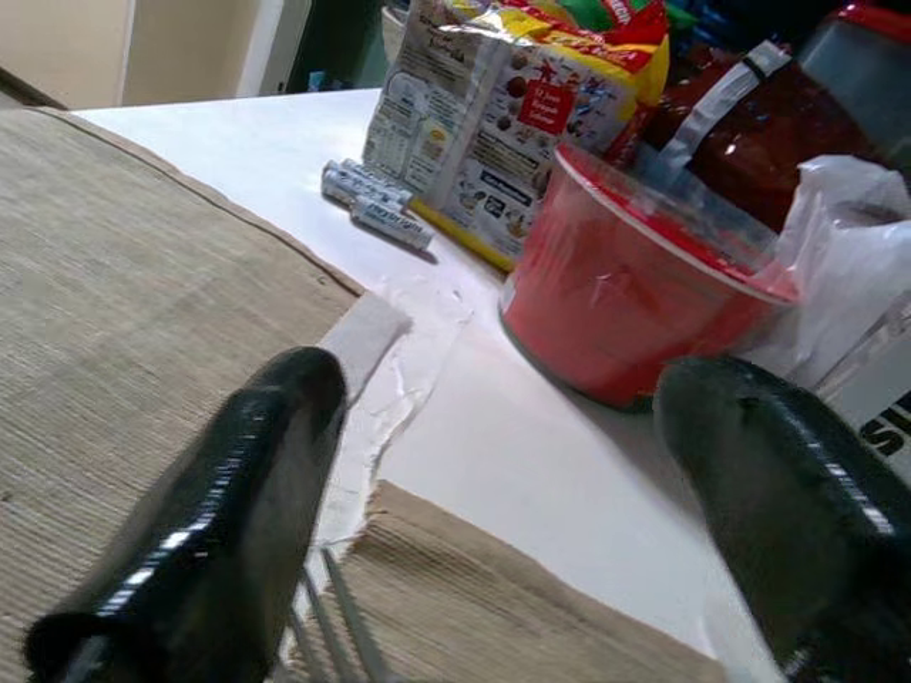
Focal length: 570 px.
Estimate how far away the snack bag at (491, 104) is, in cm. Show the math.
Physical size ≈ 15.1 cm
Edge pixels: (391, 70), (627, 151)
Size in pixels = sqrt((627 - 391)^2 + (151 - 70)^2) = 250 px
Depth = focal length * physical size / size in pixels = 570 * 15.1 / 250 = 34.4 cm
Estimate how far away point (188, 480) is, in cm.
6.2
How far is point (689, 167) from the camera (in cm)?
33.9
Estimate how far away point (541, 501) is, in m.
0.204
